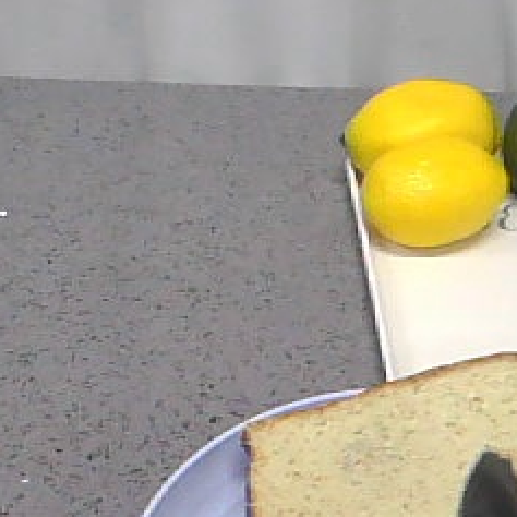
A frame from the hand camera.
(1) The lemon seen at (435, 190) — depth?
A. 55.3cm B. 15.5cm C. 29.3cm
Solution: A
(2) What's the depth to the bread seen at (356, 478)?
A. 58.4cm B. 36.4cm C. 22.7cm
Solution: B
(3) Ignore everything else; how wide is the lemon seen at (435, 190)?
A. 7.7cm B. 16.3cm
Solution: A
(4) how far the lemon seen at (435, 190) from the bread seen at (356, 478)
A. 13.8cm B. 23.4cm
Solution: B
